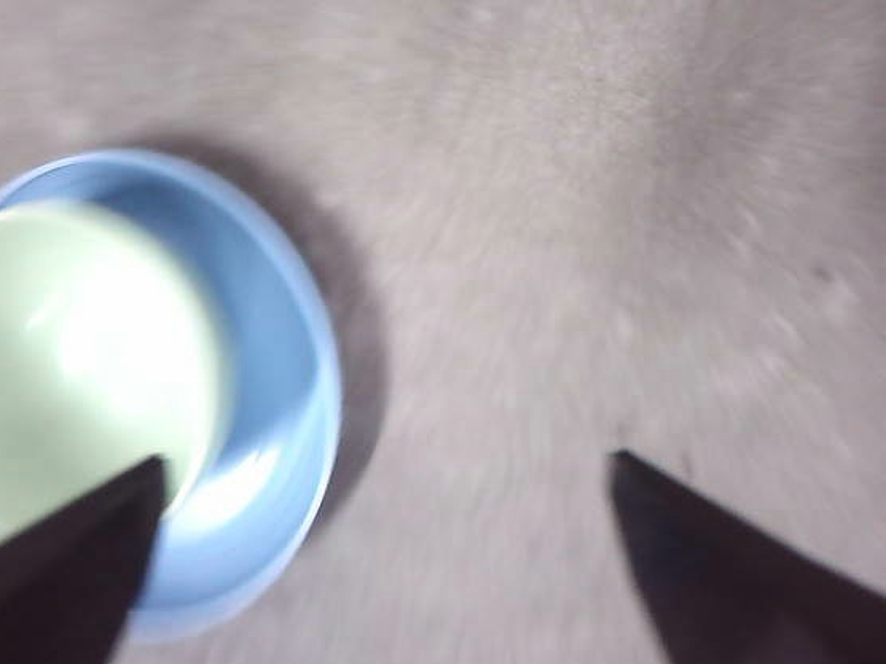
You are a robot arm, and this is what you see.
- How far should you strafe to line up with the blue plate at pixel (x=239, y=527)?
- Left 0.062 metres
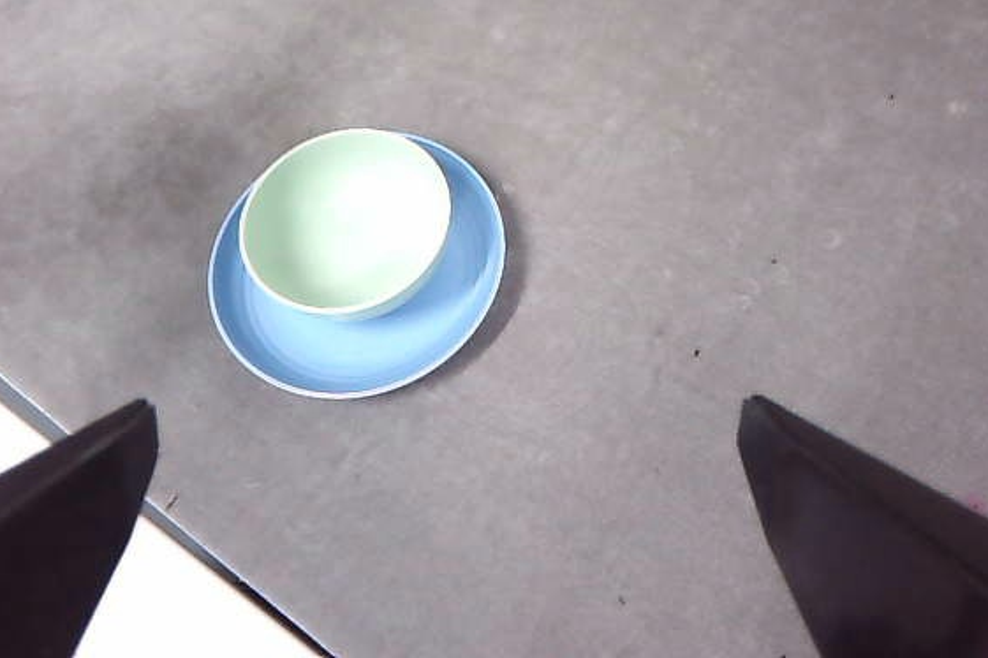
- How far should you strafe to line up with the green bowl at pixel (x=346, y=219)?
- Left 0.069 metres
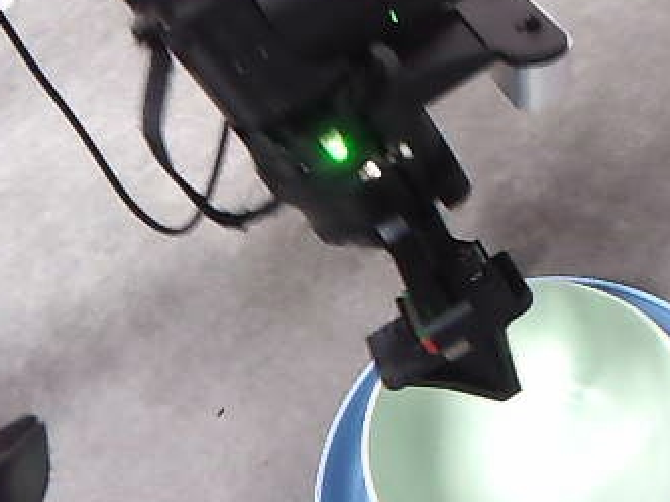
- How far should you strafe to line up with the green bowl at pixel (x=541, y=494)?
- Right 0.069 metres
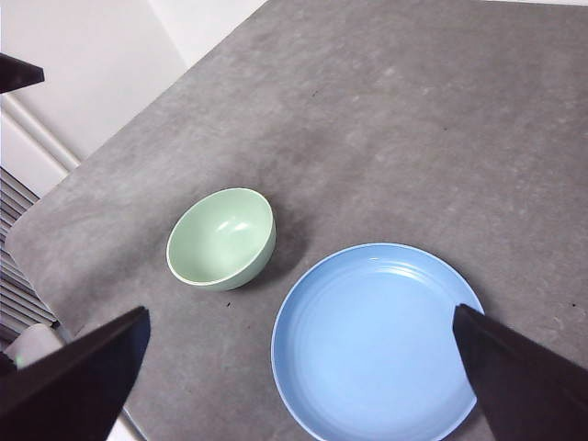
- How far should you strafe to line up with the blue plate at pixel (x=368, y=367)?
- Right 0.062 metres
